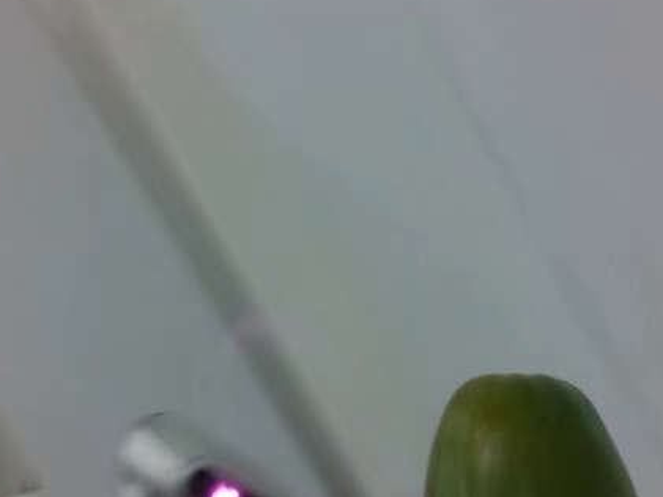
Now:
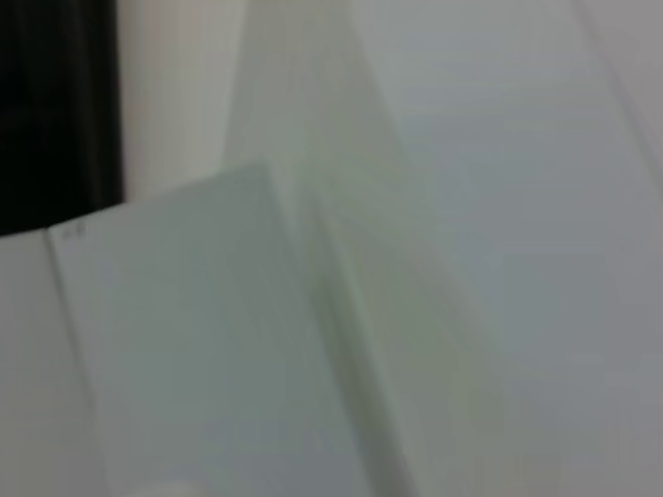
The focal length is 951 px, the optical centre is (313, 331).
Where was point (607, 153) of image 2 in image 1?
out of view
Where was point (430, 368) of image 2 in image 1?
[213, 143]
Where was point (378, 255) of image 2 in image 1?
[134, 27]
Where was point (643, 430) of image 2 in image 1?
[410, 200]
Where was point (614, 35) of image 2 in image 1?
out of view
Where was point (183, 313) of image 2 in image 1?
out of view
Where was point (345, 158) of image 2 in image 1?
out of view
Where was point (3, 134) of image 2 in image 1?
out of view
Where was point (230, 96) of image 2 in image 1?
out of view
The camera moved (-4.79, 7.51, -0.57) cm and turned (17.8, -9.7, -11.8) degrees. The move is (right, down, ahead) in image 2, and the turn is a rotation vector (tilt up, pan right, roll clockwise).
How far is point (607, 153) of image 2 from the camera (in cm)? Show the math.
Same point in image 1: out of view, so can't triangulate
Depth ≈ 61.3 cm
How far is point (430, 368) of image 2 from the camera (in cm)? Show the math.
Same point in image 1: (213, 143)
Lens distortion: small
Corrected for the turn = (213, 143) rotated by (-17.8, 9.7, 11.8) degrees = (384, 440)
Shift in y = 440 − 368 = 72 px
Pixels from centre = 440 − 331 = 109 px
Depth = (focal length × move down − pixels from centre × move ahead) / shift = (951 × 7.51 − 109 × (-0.57)) / 72 = (7142.01 − (-62.13)) / 72 = 7204.14 / 72 = 100.1 cm
